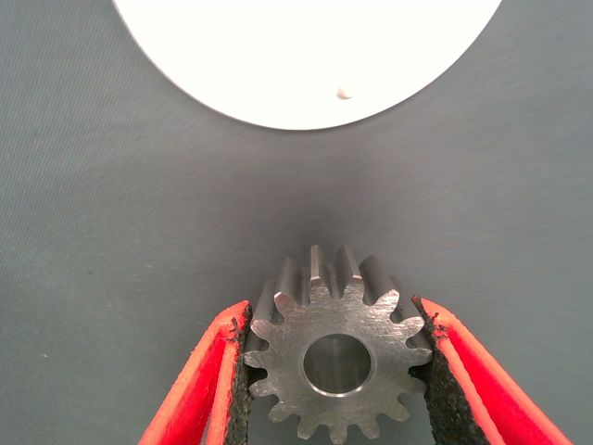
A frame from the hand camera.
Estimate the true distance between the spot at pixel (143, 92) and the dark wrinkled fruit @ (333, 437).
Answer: There isn't a dark wrinkled fruit in this view.
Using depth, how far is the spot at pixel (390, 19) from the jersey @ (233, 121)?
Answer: I can't see the jersey here.
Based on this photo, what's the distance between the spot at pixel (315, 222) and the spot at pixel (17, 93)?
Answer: 11.5 centimetres
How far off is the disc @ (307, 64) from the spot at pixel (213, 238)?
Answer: 6.9 centimetres
